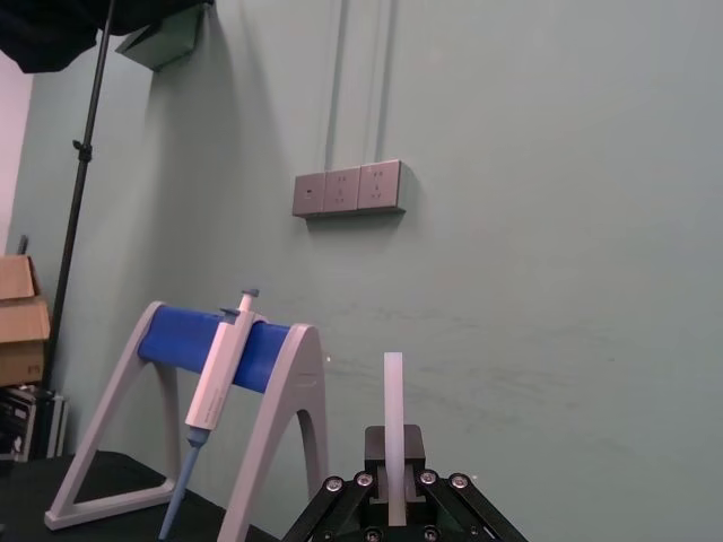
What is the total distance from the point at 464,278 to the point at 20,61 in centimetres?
120.4

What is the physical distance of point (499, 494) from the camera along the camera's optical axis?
0.665 meters

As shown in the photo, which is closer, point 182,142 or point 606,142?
point 606,142

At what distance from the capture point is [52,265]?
188.0 centimetres

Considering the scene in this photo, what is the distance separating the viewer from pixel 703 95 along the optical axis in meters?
0.579

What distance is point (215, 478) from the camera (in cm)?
104.5

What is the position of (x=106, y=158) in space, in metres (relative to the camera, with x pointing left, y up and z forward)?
(0.964, 0.445, 1.642)

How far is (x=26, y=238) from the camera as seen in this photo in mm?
2112

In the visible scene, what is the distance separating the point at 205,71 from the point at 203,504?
1187mm

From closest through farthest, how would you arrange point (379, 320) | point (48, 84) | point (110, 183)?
point (379, 320) → point (110, 183) → point (48, 84)

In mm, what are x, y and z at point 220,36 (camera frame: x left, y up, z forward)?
(422, 703, 1283)

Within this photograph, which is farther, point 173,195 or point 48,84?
point 48,84

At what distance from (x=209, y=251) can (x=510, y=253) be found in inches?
31.44

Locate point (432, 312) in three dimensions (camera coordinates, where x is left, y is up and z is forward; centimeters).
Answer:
(-11.4, -5.9, 77.1)

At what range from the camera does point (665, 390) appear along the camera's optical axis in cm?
56.2

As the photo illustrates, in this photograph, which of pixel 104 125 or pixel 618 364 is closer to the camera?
pixel 618 364

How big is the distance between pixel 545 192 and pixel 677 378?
1.023 feet

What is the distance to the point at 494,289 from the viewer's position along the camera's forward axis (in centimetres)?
71.2

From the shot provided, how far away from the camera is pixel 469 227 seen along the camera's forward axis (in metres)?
0.750

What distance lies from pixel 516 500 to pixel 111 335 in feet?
4.365

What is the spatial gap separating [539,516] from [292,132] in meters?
0.903

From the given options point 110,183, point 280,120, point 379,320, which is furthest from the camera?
point 110,183

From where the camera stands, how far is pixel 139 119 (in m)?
1.525
